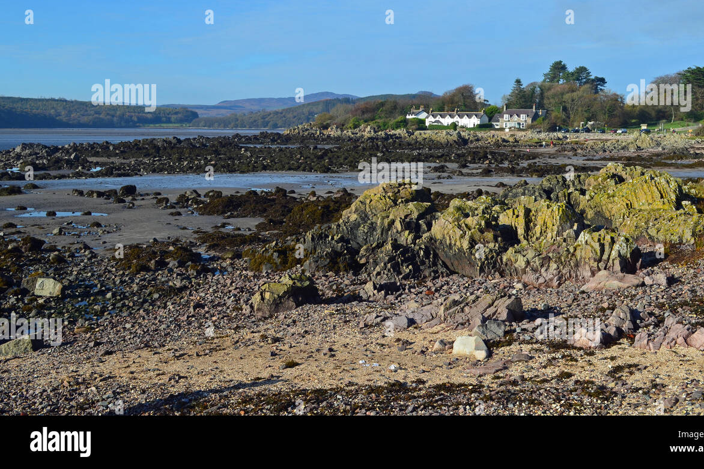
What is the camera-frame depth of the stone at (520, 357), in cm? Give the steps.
Opposite edges: (511, 358), (533, 357)
True size parallel to the image plane ≈ 26.9 cm
Size in the image = √((533 - 511)² + (358 - 357)²) = 22 px
Focal length ≈ 590 px
Depth = focal length × true size / size in the image = 590 × 26.9 / 22 = 721.4 cm
